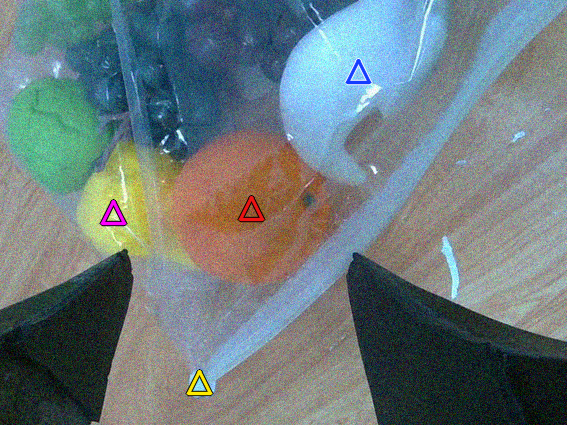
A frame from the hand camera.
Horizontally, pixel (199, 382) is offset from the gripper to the left.
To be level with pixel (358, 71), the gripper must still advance 0.038 m.
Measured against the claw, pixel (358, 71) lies right.
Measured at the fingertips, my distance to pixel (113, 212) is 0.074 m.
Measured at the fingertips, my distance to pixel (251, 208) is 0.023 m.
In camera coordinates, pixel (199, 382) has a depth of 0.217 m.
